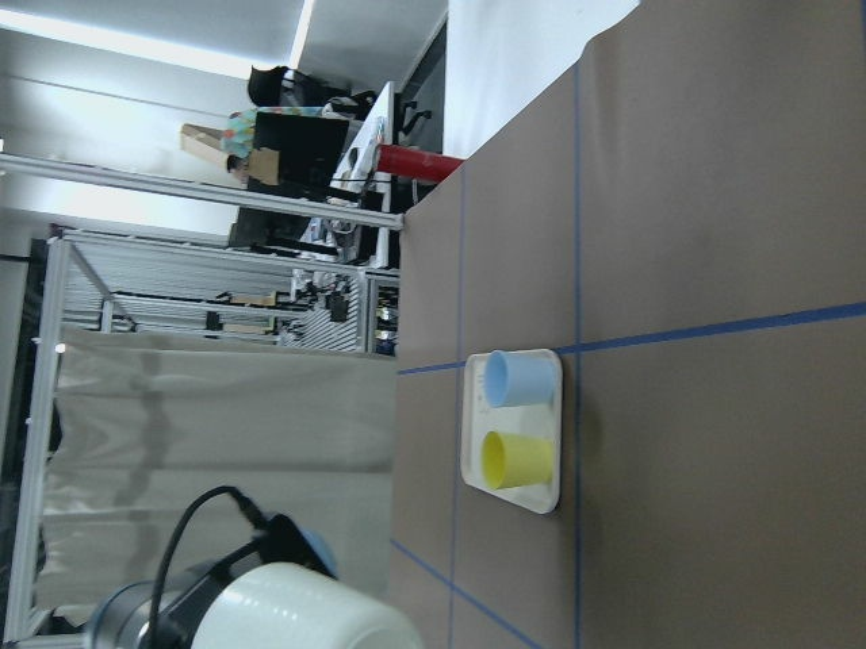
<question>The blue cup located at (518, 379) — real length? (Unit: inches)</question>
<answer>3.8 inches.</answer>
